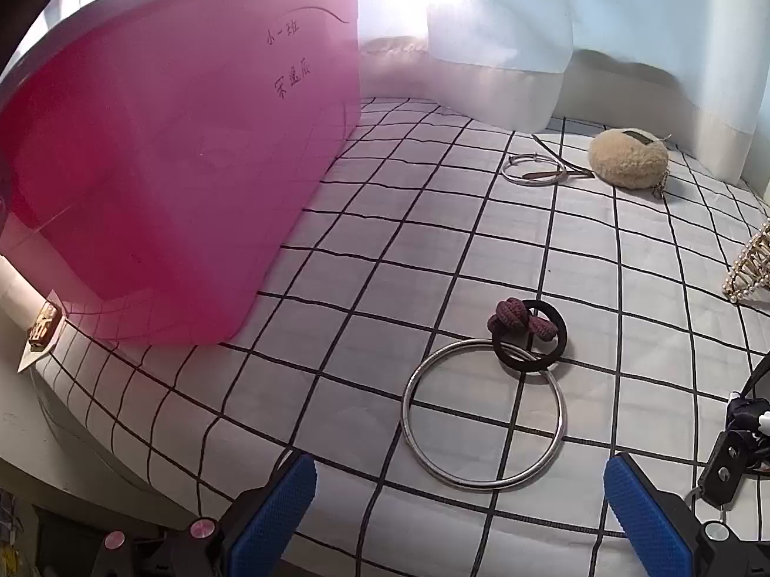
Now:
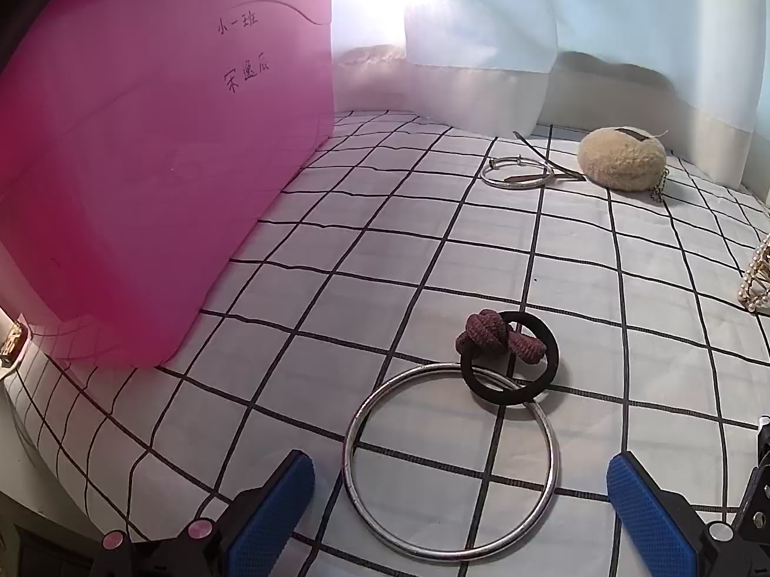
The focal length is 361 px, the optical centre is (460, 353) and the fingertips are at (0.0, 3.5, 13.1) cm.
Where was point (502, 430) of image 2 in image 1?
[523, 392]
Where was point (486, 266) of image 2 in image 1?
[509, 258]
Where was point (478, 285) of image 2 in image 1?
[502, 275]
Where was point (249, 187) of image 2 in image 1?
[290, 178]
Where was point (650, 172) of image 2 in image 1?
[652, 173]
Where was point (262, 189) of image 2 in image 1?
[302, 179]
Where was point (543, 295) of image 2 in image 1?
[555, 285]
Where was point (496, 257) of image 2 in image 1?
[516, 250]
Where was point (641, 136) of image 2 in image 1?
[646, 140]
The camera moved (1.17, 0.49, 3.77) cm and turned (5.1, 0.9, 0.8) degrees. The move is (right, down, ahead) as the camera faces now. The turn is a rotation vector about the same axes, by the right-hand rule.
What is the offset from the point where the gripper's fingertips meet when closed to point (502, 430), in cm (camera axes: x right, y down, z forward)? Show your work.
Same point in image 1: (523, 392)
Lens distortion: small
With the camera's turn undone = (523, 392) rotated by (-5.1, -0.9, -0.8) degrees = (519, 424)
Disparity in x = 519 − 502 = 17 px
Pixels from centre = 519 − 460 = 59 px
Depth = (focal length × move right − pixels from centre × move ahead) ÷ disparity = (361 × 1.17 − 59 × 3.77) ÷ 17 = (422.37 − 222.43) ÷ 17 = 199.94 ÷ 17 = 11.8 cm
Right of the camera = (x − centre x) × depth ÷ focal length = (502 − 460) × 11.8 ÷ 361 = 1.4 cm
Down from the camera = (y − centre y) × depth ÷ focal length = (430 − 353) × 11.8 ÷ 361 = 2.5 cm
Offset = (right, down, depth) − fingertips = (1.4, 2.5, 11.8) − (0.0, 3.5, 13.1) = (1.4, -1.0, -1.3) cm
Would the fingertips close on that exact spot? maybe
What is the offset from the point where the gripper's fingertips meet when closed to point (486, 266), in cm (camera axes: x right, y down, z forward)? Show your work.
Same point in image 1: (509, 258)
Lens distortion: small
With the camera's turn undone = (509, 258) rotated by (-5.1, -0.9, -0.8) degrees = (501, 291)
Disparity in y = 291 − 266 = 25 px
Pixels from centre = 291 − 353 = -62 px
Depth = (focal length × move down − pixels from centre × move ahead) ÷ disparity = (361 × 0.49 − (-62) × 3.77) ÷ 25 = (176.89 − (-233.74)) ÷ 25 = 410.63 ÷ 25 = 16.4 cm
Right of the camera = (x − centre x) × depth ÷ focal length = (486 − 460) × 16.4 ÷ 361 = 1.2 cm
Down from the camera = (y − centre y) × depth ÷ focal length = (266 − 353) × 16.4 ÷ 361 = -4.0 cm
Offset = (right, down, depth) − fingertips = (1.2, -4.0, 16.4) − (0.0, 3.5, 13.1) = (1.2, -7.5, 3.3) cm
Would the fingertips close on that exact spot? no
